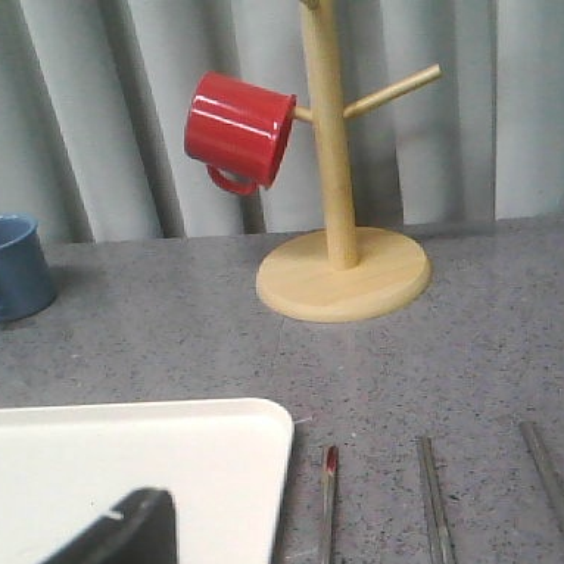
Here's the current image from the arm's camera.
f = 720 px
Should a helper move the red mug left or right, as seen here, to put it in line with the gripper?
Right.

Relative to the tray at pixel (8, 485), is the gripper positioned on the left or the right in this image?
Right.

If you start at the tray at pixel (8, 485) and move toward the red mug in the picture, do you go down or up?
Up.

